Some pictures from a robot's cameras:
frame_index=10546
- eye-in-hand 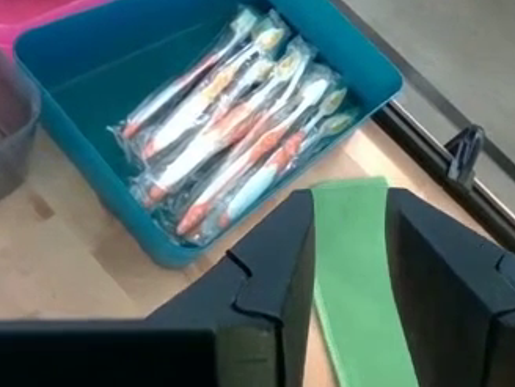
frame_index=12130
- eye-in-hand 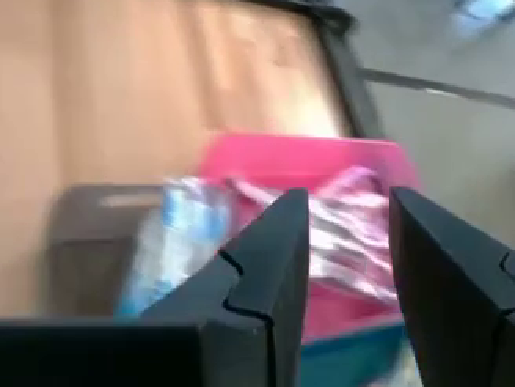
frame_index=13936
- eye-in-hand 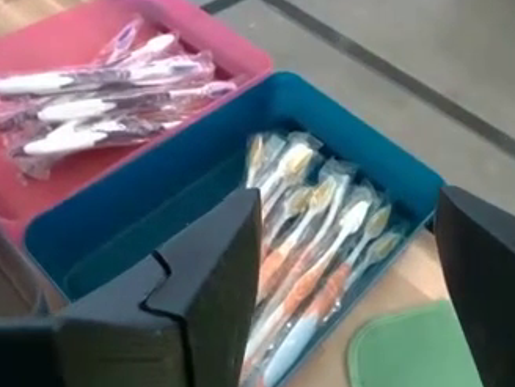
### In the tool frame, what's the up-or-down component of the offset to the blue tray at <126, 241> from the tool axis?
Down 16.7 centimetres.

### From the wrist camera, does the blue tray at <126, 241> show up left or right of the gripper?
Left.

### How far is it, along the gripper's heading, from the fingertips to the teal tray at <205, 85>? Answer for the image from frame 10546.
About 30.2 centimetres.

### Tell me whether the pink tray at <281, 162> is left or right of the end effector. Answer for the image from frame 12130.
Left.

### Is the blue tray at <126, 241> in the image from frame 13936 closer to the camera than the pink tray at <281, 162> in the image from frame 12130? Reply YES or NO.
YES.

